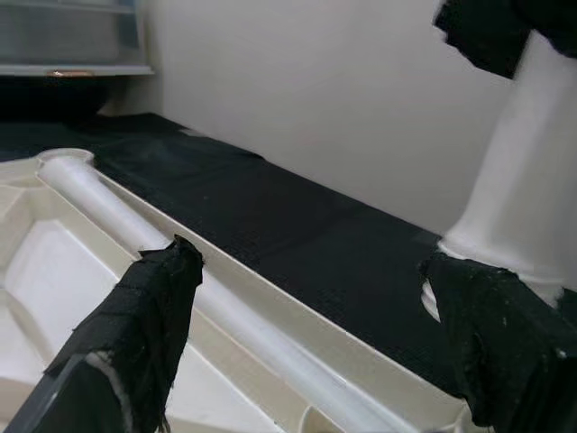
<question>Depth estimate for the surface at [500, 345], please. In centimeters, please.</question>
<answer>7.2</answer>
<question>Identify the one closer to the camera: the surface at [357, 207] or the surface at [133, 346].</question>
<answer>surface at [133, 346]</answer>
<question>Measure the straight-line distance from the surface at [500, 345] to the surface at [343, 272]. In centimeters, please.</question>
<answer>28.3</answer>
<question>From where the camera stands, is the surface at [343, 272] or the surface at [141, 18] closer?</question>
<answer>surface at [343, 272]</answer>
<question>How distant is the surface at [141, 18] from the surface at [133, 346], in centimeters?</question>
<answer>85.1</answer>
